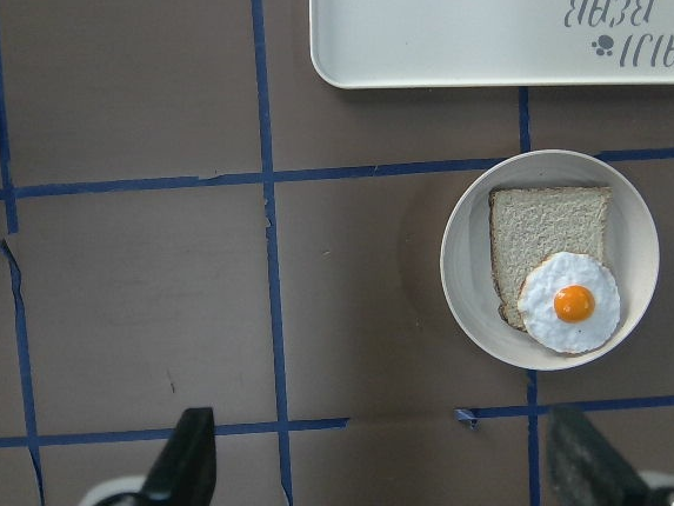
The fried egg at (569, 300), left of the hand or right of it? right
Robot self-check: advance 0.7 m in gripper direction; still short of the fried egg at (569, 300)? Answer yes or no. no
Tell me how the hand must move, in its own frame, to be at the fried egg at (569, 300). 0.195 m right, then 0.046 m down, then 0.324 m forward
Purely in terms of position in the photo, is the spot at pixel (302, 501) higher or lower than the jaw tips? lower
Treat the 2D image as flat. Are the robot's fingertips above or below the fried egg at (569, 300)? below
